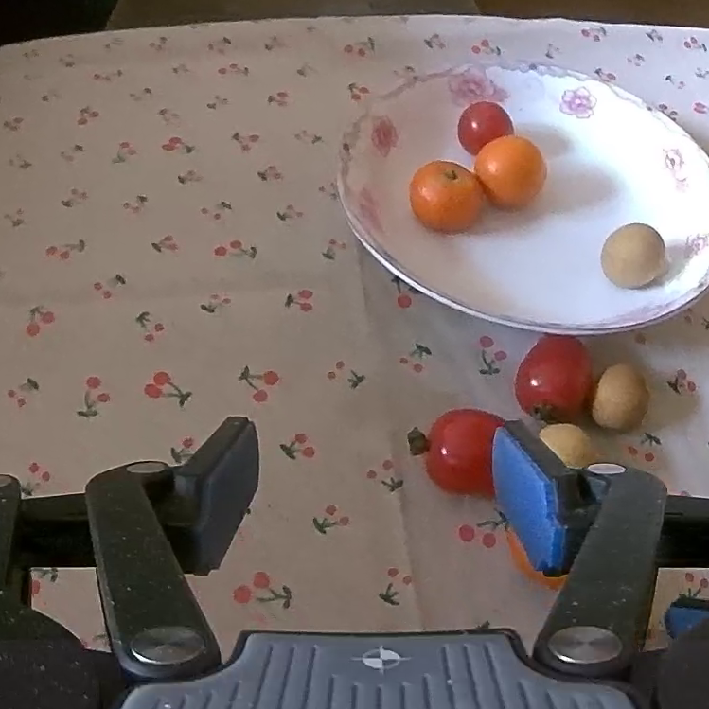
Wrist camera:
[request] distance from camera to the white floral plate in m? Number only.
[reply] 0.351
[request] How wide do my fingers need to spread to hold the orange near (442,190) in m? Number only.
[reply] 0.033
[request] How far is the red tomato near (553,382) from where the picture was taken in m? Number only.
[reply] 0.252
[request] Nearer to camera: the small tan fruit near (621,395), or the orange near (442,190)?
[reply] small tan fruit
